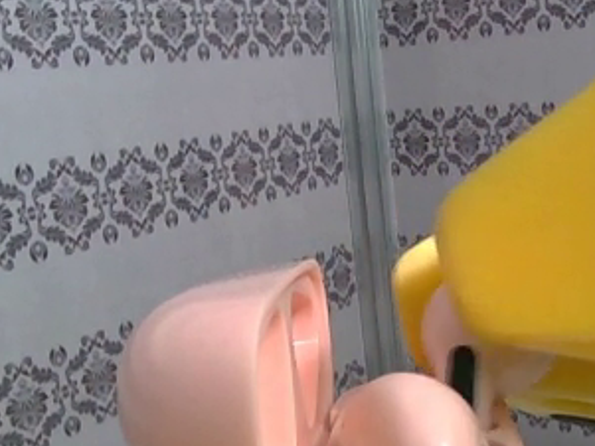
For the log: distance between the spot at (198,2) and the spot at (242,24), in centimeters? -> 5.1
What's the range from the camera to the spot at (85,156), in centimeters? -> 61.1
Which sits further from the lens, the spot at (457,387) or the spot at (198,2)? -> spot at (198,2)
